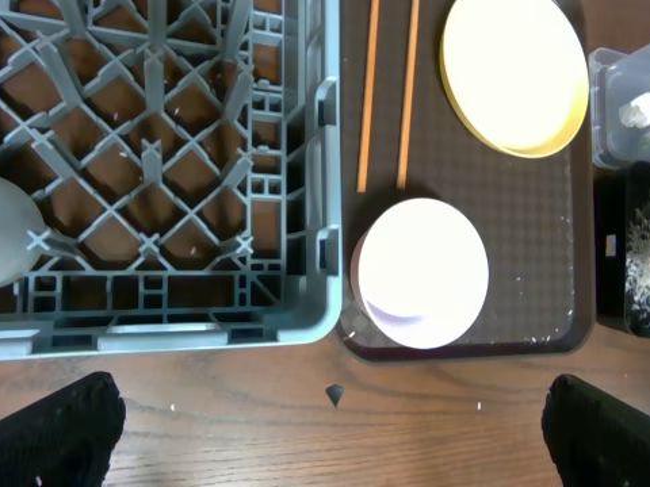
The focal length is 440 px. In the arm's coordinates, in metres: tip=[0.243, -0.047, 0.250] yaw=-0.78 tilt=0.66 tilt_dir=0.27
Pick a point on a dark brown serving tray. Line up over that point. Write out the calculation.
Dark brown serving tray: at (523, 196)
Spot straight below the gripper: (219, 331)
Error right in the image ≈ 0.314 m
Error up in the image ≈ 0.121 m
Image right, in the arm's axes = (cos(yaw), sin(yaw)) = (cos(-0.78), sin(-0.78)) = (0.711, -0.703)
Image up, in the arm's axes = (-sin(yaw), cos(yaw)) = (0.703, 0.711)
Move = error right · image right + error up · image up = 0.314 · (0.711, -0.703) + 0.121 · (0.703, 0.711) = (0.308, -0.135) m
New position = tip + move = (0.243, -0.047) + (0.308, -0.135) = (0.551, -0.182) m
Length of the move = √(0.308² + (-0.135)²) = 0.336 m
Lined up already (within 0.02 m)? 0.336 ≥ 0.02, so no
